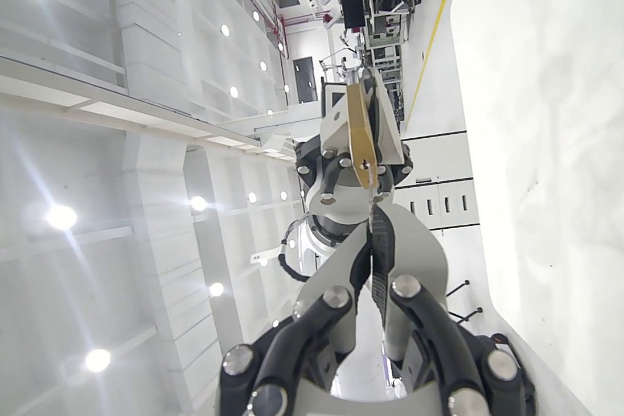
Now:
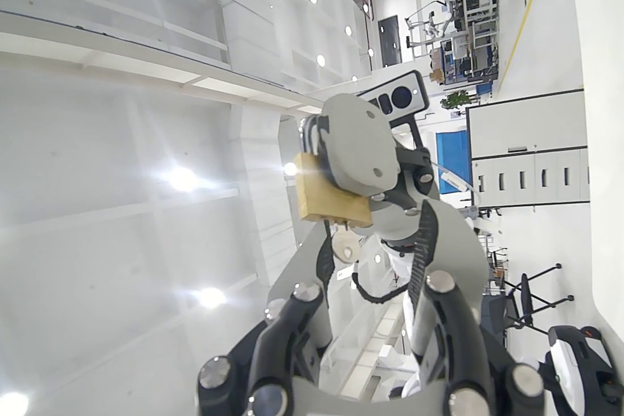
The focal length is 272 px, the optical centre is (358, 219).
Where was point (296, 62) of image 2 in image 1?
[206, 92]
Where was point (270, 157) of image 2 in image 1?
[174, 190]
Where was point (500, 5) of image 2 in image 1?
[403, 58]
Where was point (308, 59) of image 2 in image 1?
[220, 90]
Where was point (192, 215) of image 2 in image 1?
[73, 260]
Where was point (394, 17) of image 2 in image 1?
[309, 58]
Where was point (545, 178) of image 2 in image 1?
[448, 205]
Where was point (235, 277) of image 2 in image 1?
[129, 333]
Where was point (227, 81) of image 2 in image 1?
[123, 106]
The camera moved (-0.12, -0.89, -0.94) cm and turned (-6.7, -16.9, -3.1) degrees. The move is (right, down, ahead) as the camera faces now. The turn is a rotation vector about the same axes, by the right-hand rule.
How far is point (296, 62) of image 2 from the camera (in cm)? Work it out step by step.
In image 1: (206, 92)
Lens distortion: too large to triangulate
Depth by eye ≈ 485.2 cm
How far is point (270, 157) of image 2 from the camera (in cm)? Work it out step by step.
In image 1: (174, 190)
Lens distortion: too large to triangulate
Depth by eye ≈ 437.0 cm
